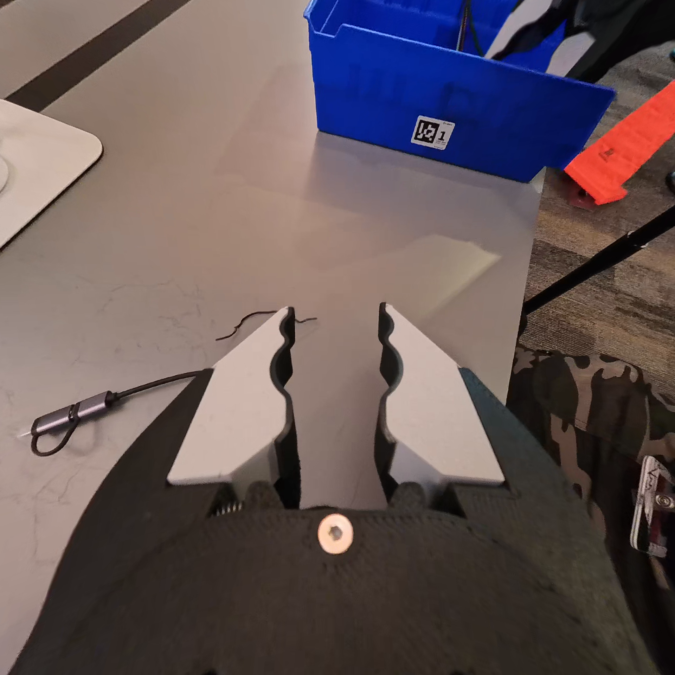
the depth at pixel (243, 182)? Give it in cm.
About 31.0 cm from the camera.

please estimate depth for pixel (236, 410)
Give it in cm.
The camera is 7.8 cm from pixel (236, 410).

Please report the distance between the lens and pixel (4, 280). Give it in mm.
Estimated at 248 mm.

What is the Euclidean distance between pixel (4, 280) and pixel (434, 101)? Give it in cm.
About 43.4 cm.

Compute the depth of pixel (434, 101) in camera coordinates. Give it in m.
Roughly 0.284 m from the viewpoint.

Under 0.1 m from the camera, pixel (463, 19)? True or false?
false

